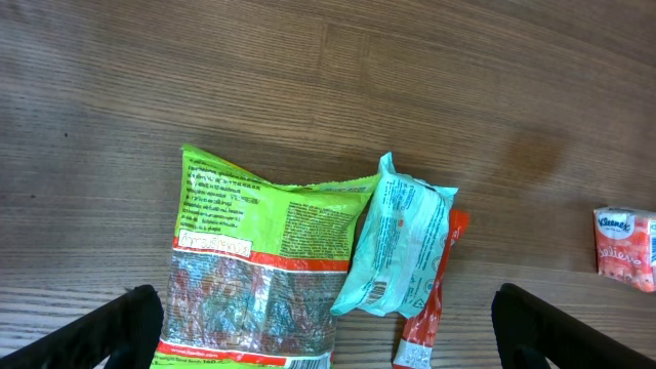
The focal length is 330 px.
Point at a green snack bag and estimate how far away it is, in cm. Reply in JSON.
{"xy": [262, 240], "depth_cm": 23.0}
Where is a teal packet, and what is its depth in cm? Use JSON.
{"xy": [387, 286], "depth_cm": 24.8}
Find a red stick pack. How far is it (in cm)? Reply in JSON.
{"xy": [420, 331], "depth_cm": 28.3}
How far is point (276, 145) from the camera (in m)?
0.26
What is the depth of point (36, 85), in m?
0.21
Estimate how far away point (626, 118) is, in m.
0.36
